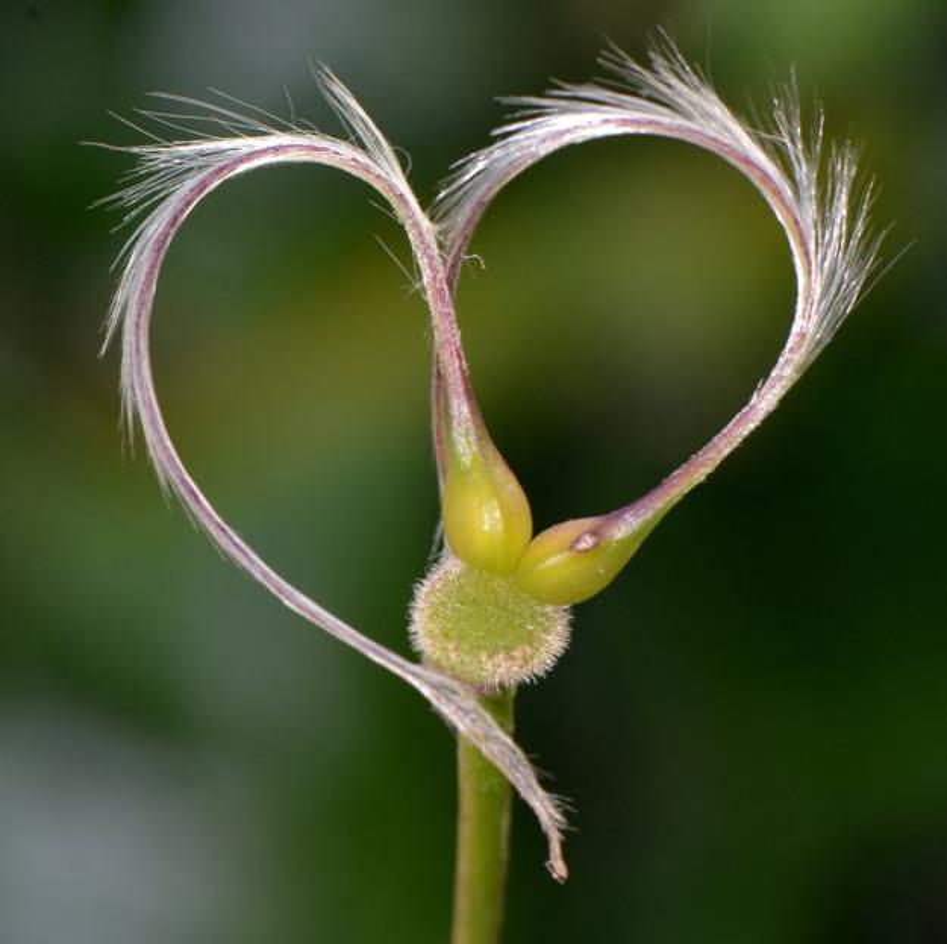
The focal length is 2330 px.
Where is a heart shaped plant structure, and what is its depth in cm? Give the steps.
Pixel: (482, 499)
Opposite edges: (300, 614), (706, 87)
Size in pixels = √((706 − 300)² + (614 − 87)²) = 665 px
Real size ≈ 1.8 cm
Distance = focal length × real size ÷ size in pixels = 2330 × 1.8 ÷ 665 = 6.3 cm
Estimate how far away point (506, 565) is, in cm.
6.0
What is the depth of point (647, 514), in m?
0.059
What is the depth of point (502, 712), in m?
0.061
